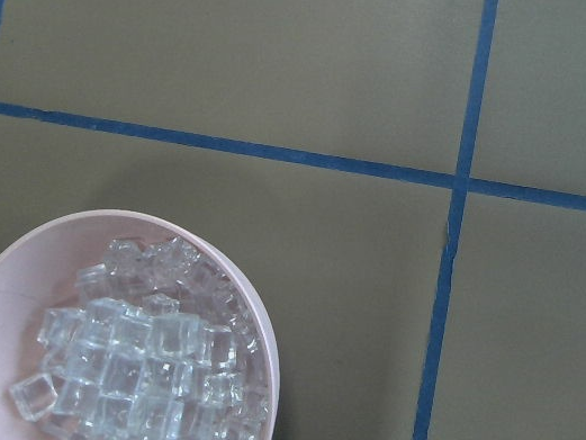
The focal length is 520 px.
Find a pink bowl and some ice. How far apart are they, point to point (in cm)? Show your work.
Pink bowl: at (36, 268), depth ≈ 33.1 cm
Ice: at (34, 395), depth ≈ 33.7 cm
Offset in the image plane ≈ 8.5 cm
Depth offset = 33.7 - 33.1 = 0.6 cm
Straight-line distance = √(offset in the image plane² + depth offset²) = √(8.5² + 0.6²) = 8.5 cm
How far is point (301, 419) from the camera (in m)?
0.366
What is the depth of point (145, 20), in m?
0.422
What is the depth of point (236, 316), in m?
0.333
